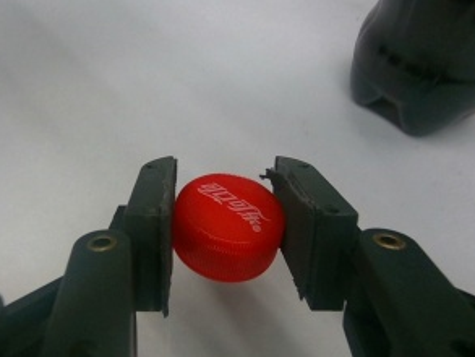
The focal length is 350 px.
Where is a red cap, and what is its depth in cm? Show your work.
Pixel: (229, 219)
Endpoints: (214, 278), (239, 177)
Span in the image = √((239 − 214)² + (278 − 177)²) = 104 px
Physical span ≈ 2.5 cm
Depth = focal length × physical span ÷ span in the image = 350 × 2.5 ÷ 104 = 8.4 cm
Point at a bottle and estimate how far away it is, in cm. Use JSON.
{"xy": [446, 47], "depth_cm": 11.9}
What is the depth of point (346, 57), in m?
0.18
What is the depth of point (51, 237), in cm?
14.1
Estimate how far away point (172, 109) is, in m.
0.17
